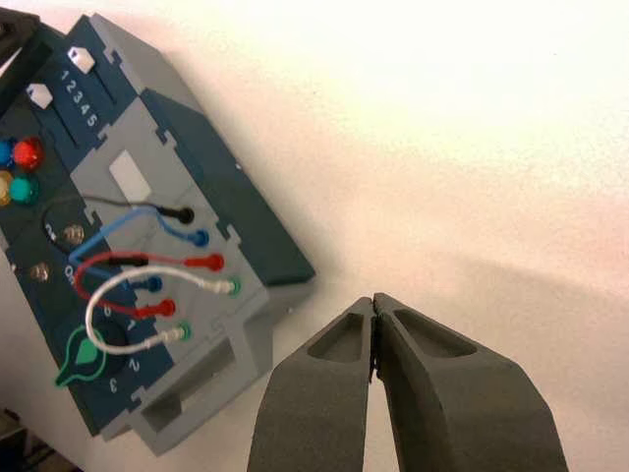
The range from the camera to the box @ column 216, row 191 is 320 millimeters.
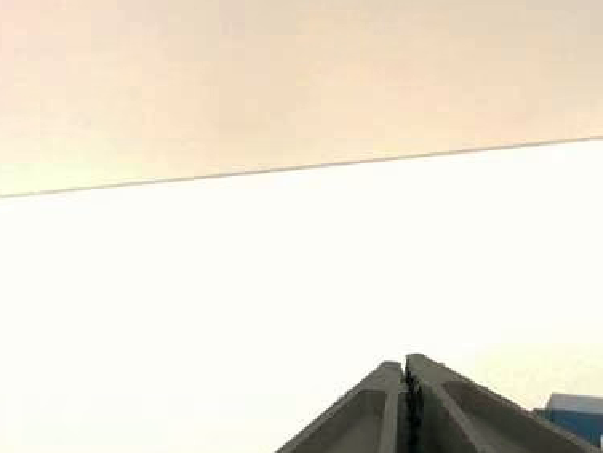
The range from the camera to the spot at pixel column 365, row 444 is 94 millimeters.
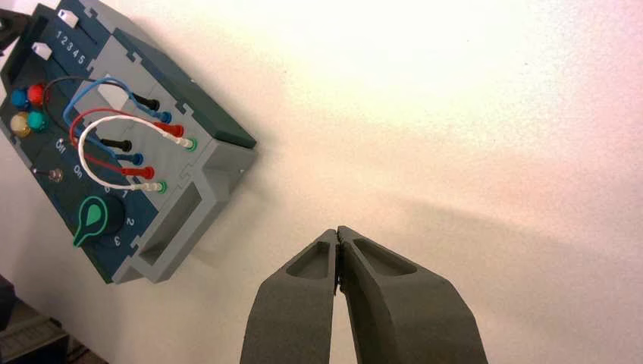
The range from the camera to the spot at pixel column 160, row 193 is 334 millimeters.
